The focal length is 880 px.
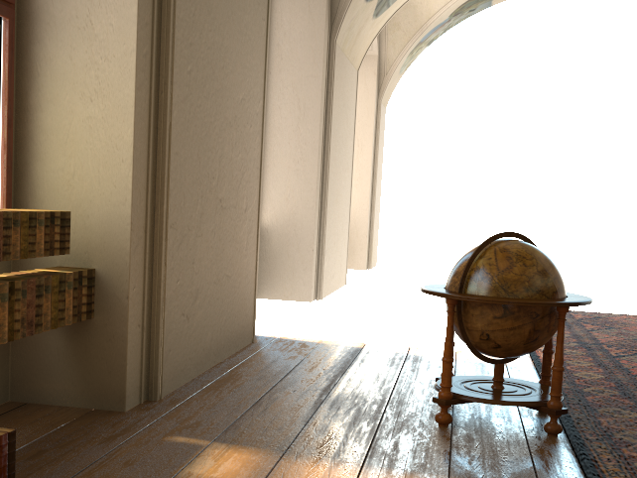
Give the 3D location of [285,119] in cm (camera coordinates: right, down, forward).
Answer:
(-53, -188, 1405)

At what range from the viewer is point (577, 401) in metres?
7.41

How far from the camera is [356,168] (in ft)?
71.5

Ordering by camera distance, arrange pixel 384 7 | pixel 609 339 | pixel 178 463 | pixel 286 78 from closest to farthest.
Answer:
pixel 178 463, pixel 609 339, pixel 286 78, pixel 384 7

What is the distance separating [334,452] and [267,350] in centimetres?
379

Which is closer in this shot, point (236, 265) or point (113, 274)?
point (113, 274)

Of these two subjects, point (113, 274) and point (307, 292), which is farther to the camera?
point (307, 292)

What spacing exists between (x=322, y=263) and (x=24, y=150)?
27.7 ft

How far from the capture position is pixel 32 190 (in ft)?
20.9

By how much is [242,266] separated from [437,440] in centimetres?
371

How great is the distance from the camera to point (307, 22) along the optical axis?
14.0 metres

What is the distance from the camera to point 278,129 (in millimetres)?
14075

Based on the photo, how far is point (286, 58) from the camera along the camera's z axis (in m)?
14.0

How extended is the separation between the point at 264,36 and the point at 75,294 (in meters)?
4.49

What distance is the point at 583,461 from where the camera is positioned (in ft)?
18.2

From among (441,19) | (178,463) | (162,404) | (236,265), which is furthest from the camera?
(441,19)

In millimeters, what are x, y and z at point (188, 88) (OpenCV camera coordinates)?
(-1038, -1191, 7084)

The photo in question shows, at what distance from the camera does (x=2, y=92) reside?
617cm

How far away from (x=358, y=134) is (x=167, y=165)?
15365mm

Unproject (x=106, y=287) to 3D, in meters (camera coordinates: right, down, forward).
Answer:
(-1.52, 0.35, 6.30)

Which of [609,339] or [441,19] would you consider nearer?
[609,339]

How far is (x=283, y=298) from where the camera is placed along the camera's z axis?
46.4 feet

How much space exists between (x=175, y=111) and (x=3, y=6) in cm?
141
